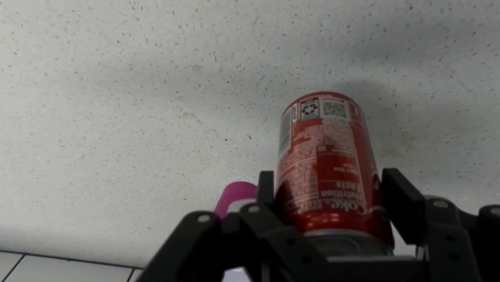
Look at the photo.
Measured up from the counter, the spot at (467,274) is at 26 centimeters.
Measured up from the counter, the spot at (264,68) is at 0 centimeters.
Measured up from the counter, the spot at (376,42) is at 0 centimeters.
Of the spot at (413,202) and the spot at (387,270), the spot at (413,202) is lower.
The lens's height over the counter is 31 centimeters.
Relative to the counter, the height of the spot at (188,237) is 24 centimeters.
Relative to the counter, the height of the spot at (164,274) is 26 centimeters.
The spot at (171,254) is 25 centimeters above the counter.
